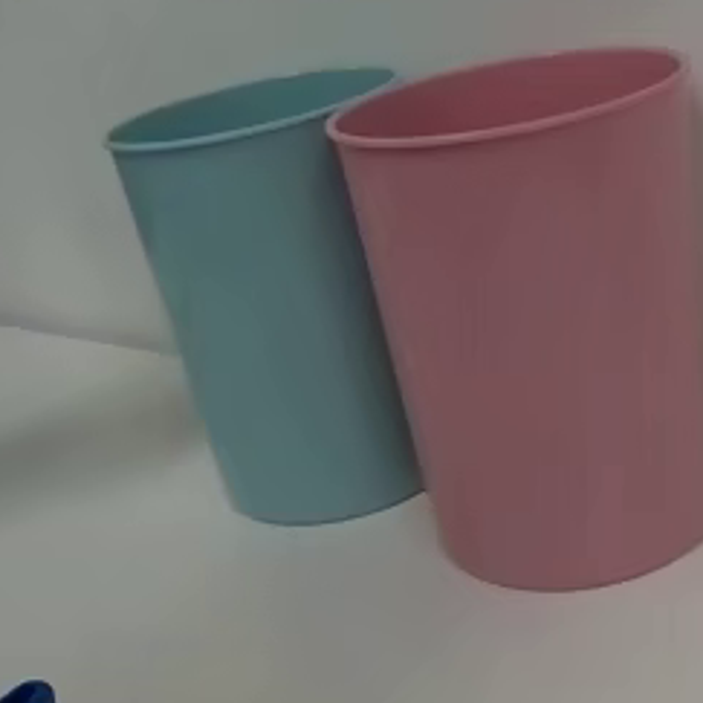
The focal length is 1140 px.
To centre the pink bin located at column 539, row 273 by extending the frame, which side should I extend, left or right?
right
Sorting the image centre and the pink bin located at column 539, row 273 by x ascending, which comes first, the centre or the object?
the centre
